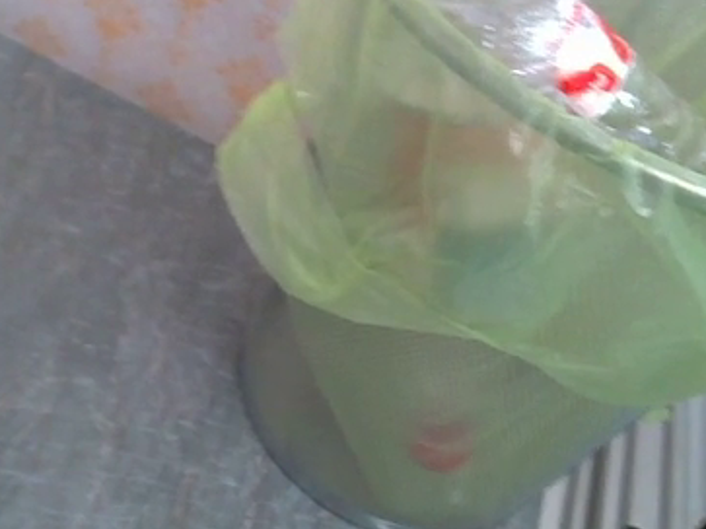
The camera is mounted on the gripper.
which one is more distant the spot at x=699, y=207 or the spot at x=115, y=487 the spot at x=115, y=487
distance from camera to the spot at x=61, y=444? approximately 15.9 inches
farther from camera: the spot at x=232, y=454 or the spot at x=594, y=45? the spot at x=232, y=454
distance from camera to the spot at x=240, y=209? approximately 13.9 inches
